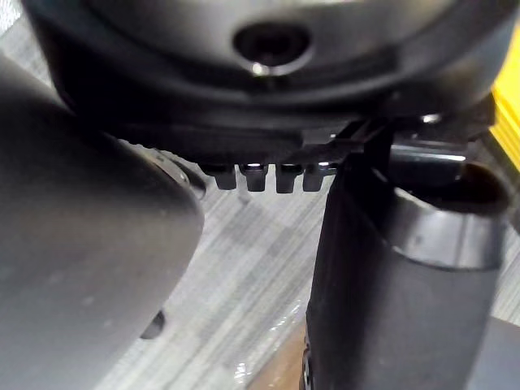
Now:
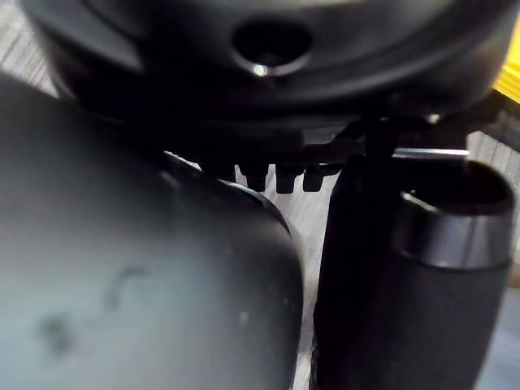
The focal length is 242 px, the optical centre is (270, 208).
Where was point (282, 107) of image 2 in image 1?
on the gripper
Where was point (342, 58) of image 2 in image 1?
on the gripper
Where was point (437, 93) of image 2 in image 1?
on the gripper
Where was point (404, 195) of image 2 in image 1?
on the gripper
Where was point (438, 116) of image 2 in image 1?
on the gripper
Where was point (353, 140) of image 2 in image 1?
on the gripper
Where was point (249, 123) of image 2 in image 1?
on the gripper
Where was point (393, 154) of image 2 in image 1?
on the gripper
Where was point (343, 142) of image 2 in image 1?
on the gripper
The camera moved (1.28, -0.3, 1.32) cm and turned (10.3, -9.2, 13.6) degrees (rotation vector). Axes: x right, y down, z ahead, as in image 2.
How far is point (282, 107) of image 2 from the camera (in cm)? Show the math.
Match in image 1: it moves with the camera, so can't triangulate
Depth by eye: about 4.9 cm
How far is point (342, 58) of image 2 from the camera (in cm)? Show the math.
Match in image 1: it moves with the camera, so can't triangulate
Depth by eye: about 4.2 cm
